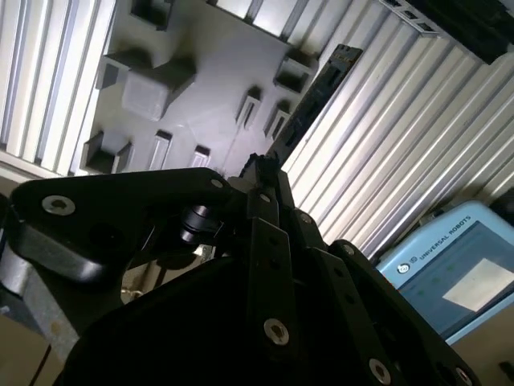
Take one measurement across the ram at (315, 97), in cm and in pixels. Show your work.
True size ~ 5.8 cm
Edge pixels: (277, 153), (351, 47)
Size in pixels = sqrt((351 - 277)**2 + (153 - 47)**2) = 129 px
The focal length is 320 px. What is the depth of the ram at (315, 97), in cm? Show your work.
Depth = focal length * true size / size in pixels = 320 * 5.8 / 129 = 14.4 cm
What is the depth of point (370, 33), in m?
0.323
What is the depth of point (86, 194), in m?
0.076
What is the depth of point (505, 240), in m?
0.405
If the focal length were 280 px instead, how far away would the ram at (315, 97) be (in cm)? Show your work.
Depth = focal length * true size / size in pixels = 280 * 5.8 / 129 = 12.6 cm
